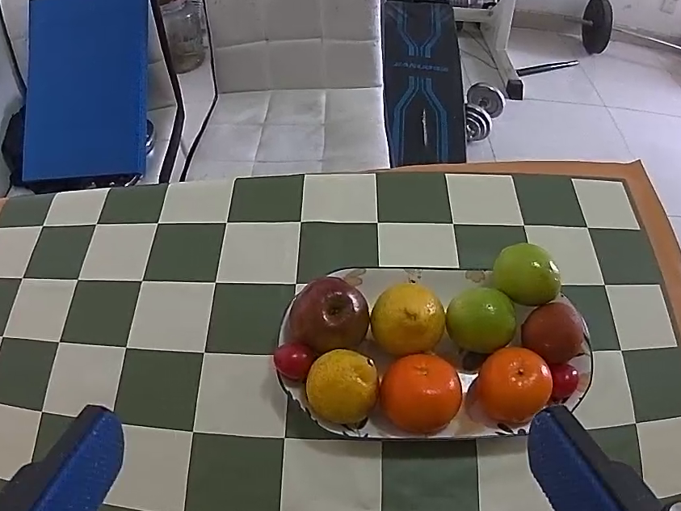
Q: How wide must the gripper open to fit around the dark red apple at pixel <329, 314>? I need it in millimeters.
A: ~62 millimeters
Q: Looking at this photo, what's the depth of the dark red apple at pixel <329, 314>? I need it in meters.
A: ~0.383 meters
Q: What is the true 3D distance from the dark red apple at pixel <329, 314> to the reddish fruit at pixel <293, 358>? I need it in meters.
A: ~0.044 meters
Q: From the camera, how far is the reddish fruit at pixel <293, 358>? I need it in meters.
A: ~0.382 meters
